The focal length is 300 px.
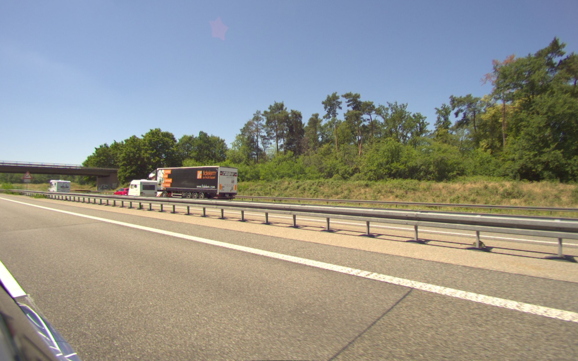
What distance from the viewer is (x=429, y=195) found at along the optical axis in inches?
1314

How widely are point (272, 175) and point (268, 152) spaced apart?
84.5 feet

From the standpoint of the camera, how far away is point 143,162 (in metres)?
78.9

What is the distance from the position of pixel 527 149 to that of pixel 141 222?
43.5 meters

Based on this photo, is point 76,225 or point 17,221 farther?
point 17,221

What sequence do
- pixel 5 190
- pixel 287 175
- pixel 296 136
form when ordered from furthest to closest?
1. pixel 296 136
2. pixel 5 190
3. pixel 287 175

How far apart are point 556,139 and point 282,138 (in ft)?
152

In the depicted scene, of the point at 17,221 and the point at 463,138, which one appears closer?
the point at 17,221

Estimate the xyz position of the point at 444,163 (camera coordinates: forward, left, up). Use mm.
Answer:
(47229, -25219, 2425)

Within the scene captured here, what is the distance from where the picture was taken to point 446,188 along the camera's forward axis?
109 ft

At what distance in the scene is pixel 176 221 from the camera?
11.7 m

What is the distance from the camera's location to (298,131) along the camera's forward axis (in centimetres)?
6849

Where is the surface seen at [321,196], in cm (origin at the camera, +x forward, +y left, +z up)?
(3978, -493, -219)

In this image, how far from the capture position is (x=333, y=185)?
41.0 metres

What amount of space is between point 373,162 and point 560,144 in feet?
75.7

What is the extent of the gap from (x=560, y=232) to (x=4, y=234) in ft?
45.6

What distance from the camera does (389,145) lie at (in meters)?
49.0

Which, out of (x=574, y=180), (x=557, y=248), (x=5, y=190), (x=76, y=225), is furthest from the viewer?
(x=5, y=190)

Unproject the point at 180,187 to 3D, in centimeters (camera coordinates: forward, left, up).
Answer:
(3663, 1264, -98)

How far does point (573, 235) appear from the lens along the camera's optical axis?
5396mm

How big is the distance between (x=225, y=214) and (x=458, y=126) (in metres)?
56.7

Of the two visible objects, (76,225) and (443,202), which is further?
(443,202)

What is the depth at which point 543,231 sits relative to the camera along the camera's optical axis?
5668mm
